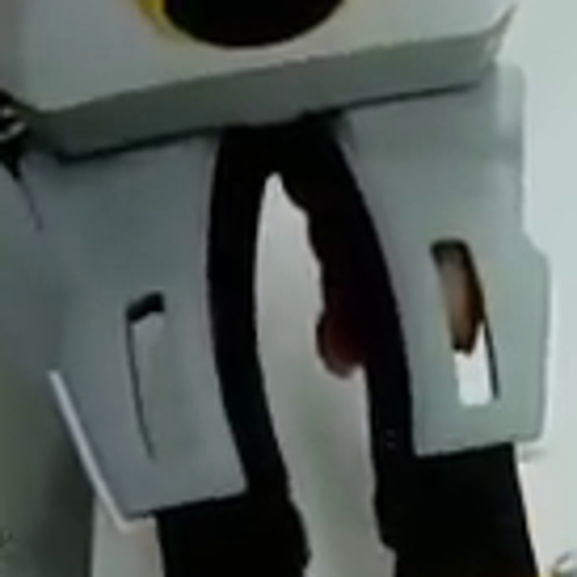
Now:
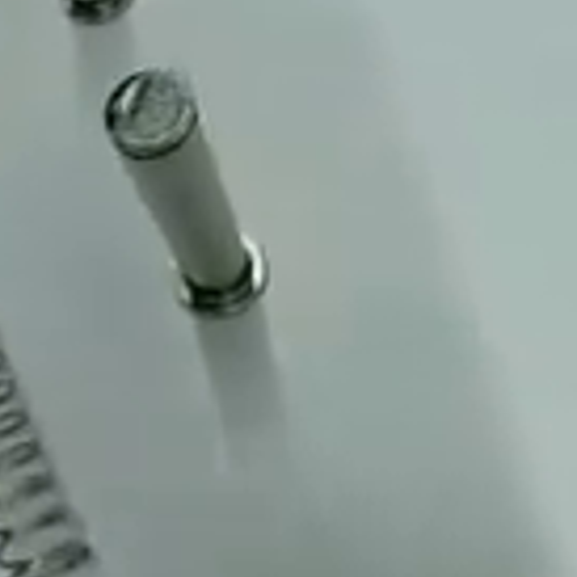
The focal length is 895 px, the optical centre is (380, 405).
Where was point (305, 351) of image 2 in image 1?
out of view
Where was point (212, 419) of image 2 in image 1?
out of view
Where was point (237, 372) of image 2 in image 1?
out of view
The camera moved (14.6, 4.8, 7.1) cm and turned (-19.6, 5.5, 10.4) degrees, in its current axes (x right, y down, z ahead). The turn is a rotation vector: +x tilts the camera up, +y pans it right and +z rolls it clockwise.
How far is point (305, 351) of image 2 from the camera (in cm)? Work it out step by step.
In image 1: out of view, so can't triangulate
Depth ≈ 15.7 cm
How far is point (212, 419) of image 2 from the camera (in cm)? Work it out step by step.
In image 1: out of view, so can't triangulate
Depth ≈ 15.4 cm
